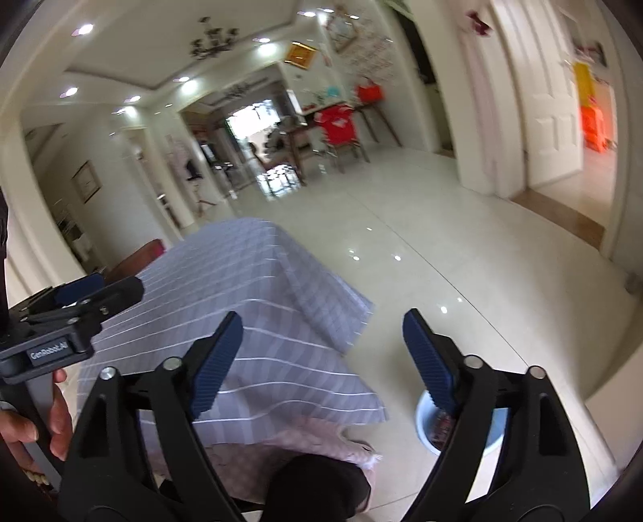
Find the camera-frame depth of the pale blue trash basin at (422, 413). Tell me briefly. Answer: Close to 0.47 m.
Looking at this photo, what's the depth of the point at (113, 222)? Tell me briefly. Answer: The point at (113, 222) sits about 2.49 m away.
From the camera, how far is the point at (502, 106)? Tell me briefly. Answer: 0.98 m or so.
